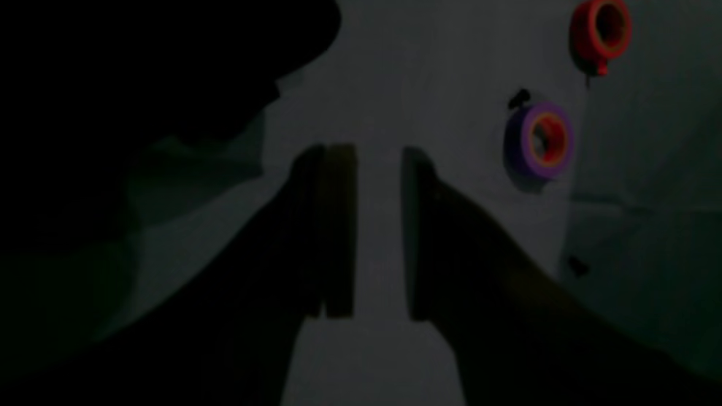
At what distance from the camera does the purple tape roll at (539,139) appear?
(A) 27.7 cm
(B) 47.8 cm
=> (A) 27.7 cm
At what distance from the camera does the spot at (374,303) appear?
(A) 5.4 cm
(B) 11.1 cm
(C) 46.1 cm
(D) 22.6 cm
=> (D) 22.6 cm
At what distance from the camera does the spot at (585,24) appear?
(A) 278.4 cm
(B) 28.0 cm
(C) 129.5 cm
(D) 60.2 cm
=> (B) 28.0 cm
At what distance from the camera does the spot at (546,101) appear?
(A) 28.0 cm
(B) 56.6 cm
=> (A) 28.0 cm
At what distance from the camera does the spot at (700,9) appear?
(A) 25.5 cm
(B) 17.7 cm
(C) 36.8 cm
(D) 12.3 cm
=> (C) 36.8 cm
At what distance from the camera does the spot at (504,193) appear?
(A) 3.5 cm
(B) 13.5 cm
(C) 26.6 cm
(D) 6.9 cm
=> (C) 26.6 cm
